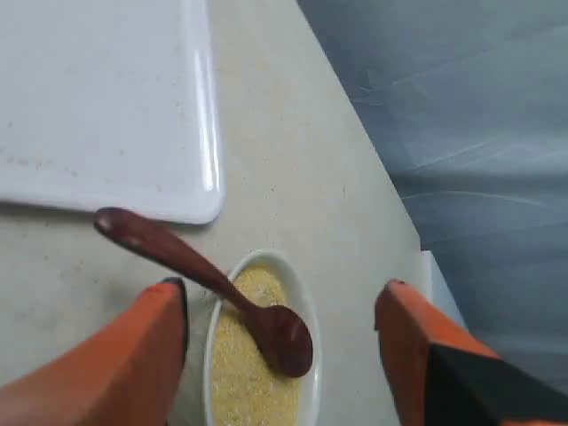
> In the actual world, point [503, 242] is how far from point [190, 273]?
approx 1022 millimetres
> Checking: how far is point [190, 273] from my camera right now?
I'd estimate 187 millimetres.
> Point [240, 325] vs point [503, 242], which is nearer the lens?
Point [240, 325].
